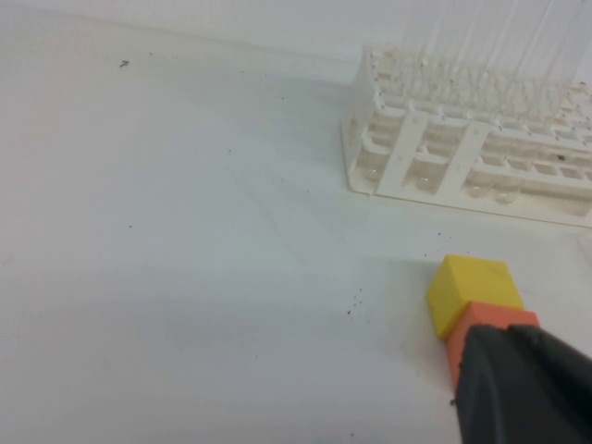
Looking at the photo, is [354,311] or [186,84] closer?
[354,311]

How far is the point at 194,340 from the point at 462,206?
0.214 metres

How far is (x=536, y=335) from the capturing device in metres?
0.107

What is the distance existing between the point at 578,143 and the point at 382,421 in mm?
237

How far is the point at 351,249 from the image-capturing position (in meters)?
0.339

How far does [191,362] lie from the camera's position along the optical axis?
0.259 m

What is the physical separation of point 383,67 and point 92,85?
238mm

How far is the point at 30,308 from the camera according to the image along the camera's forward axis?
271mm

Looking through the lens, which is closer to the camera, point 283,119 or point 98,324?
point 98,324

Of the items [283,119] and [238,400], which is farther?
[283,119]

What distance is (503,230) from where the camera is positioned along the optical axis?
1.234ft

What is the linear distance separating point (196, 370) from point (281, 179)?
172 millimetres

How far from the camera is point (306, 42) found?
58.2 cm

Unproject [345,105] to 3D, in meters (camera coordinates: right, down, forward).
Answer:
(0.050, -0.111, 0.502)

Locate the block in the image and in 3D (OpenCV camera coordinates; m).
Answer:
(471,298), at (0.088, 0.033, 0.274)

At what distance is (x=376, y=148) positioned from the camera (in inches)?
14.64

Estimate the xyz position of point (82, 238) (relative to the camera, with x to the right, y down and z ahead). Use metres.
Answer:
(-0.116, 0.005, 0.315)

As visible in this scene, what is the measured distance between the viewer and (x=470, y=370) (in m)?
0.109
